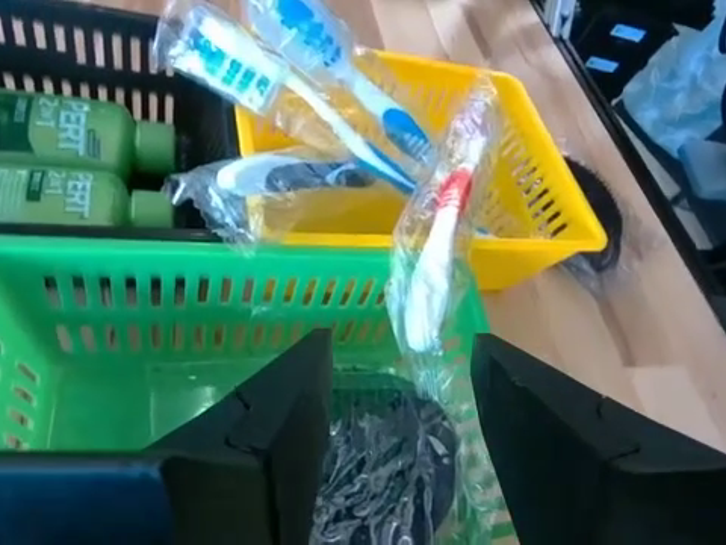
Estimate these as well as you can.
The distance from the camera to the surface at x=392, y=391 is 14.8 centimeters.
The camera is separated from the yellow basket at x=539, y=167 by 24.5 centimeters.
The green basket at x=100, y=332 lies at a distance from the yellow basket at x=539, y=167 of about 20.7 centimeters.
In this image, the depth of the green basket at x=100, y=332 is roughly 15.9 centimeters.
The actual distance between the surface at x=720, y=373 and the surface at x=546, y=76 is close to 26.3 centimeters.
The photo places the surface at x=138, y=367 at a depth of 17.2 centimeters.
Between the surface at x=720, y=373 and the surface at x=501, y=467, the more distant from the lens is the surface at x=720, y=373.
